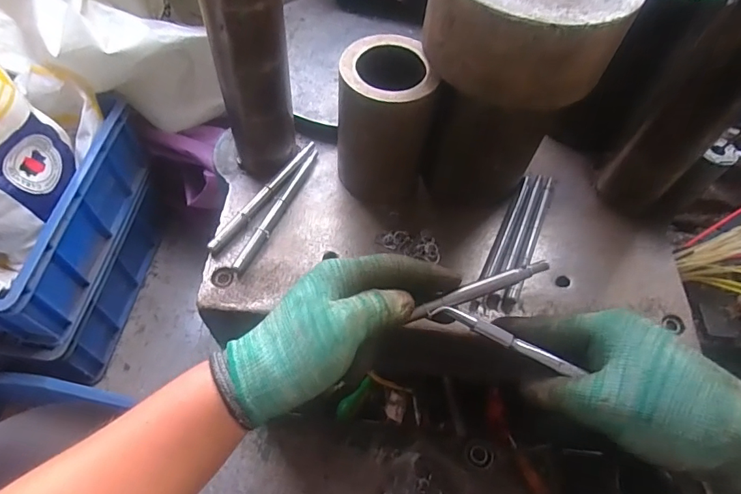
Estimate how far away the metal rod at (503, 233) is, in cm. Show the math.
Endpoints: (530, 177), (489, 277)
Actual size ≈ 10.9 cm
Apparent size = sqrt((530 - 489)^2 + (277 - 177)^2) = 108 px
Focal length ≈ 460 px
Depth = focal length * actual size / apparent size = 460 * 10.9 / 108 = 46.4 cm
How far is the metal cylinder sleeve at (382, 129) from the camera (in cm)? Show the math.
Endpoints: (389, 33), (386, 203)
Actual size ≈ 16.2 cm
Apparent size = sqrt((389 - 386)^2 + (203 - 33)^2) = 170 px
Depth = focal length * actual size / apparent size = 460 * 16.2 / 170 = 43.8 cm
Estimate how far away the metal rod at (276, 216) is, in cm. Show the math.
Endpoints: (318, 154), (235, 272)
Actual size ≈ 14.6 cm
Apparent size = sqrt((318 - 235)^2 + (272 - 154)^2) = 144 px
Depth = focal length * actual size / apparent size = 460 * 14.6 / 144 = 46.6 cm
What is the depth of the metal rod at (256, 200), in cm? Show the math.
Endpoints: (209, 251), (314, 146)
Actual size ≈ 15.2 cm
Apparent size = sqrt((314 - 209)^2 + (251 - 146)^2) = 148 px
Depth = focal length * actual size / apparent size = 460 * 15.2 / 148 = 47.2 cm
